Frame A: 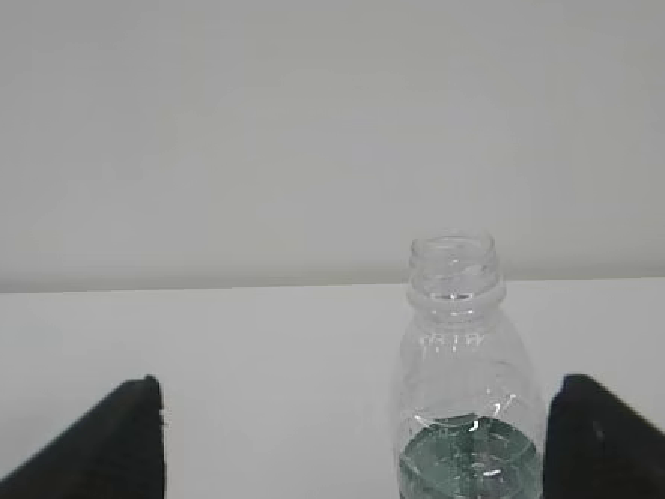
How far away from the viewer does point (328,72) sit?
approx. 0.555 m
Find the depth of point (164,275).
approx. 0.661 m
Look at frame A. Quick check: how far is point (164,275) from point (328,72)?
approx. 0.239 m
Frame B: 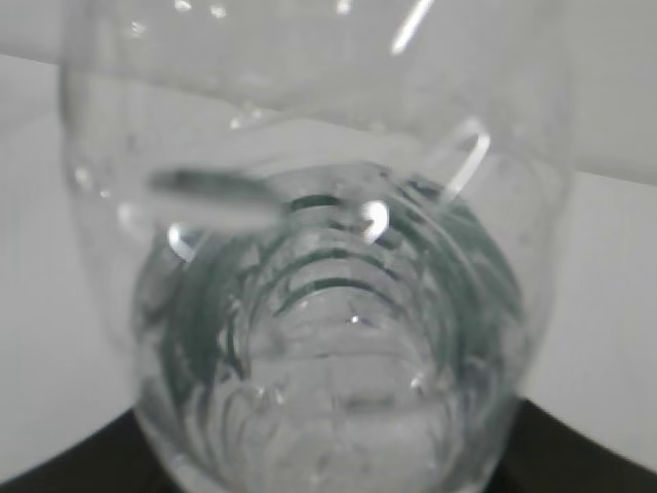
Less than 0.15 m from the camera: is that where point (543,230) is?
nope
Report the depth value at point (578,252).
approx. 0.339 m
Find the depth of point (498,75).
approx. 0.431 m
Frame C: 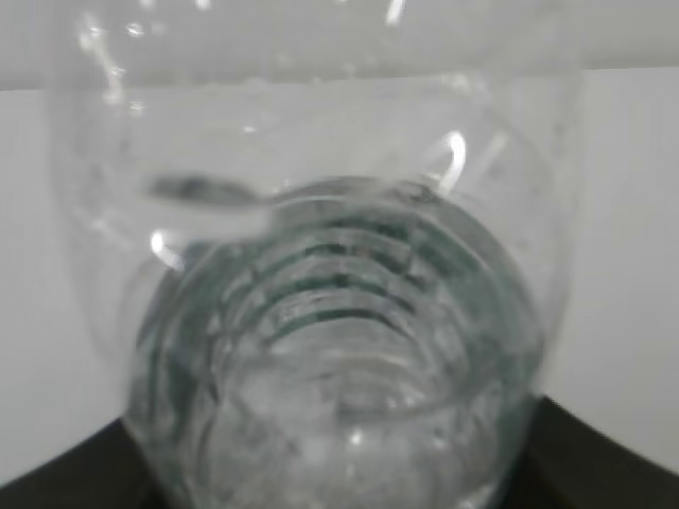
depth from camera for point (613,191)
approx. 0.231 m
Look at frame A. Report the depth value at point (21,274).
approx. 0.690 m
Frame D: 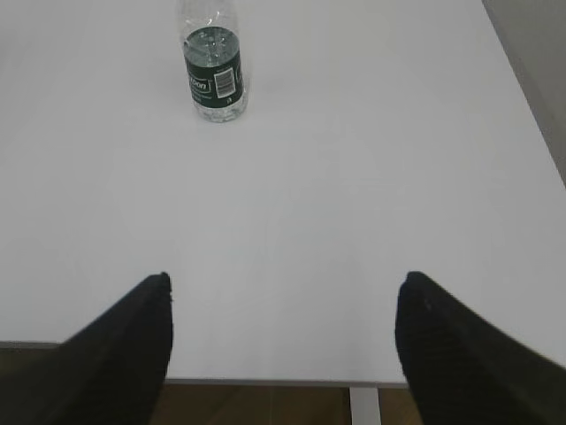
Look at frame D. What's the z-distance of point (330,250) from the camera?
approx. 0.374 m
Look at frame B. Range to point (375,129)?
approx. 0.458 m
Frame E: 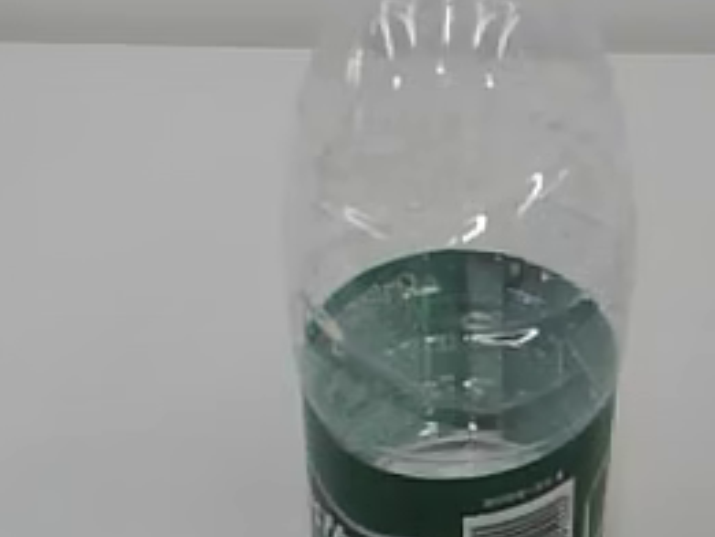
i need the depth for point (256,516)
approx. 0.307 m
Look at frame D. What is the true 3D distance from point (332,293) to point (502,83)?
approx. 0.323 m
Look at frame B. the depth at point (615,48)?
approx. 0.402 m
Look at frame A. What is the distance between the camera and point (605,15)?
approx. 0.502 m
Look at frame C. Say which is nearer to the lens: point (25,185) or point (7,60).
point (25,185)
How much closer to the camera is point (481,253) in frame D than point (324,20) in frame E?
0.180 m
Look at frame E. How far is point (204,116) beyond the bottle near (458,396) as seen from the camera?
approx. 0.284 m
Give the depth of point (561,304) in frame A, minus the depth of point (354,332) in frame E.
0.334 m
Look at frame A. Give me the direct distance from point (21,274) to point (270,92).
approx. 0.301 m
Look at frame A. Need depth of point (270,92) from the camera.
approx. 0.570 m
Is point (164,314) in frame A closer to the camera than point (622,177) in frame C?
nope
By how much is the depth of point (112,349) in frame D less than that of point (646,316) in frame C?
0.093 m
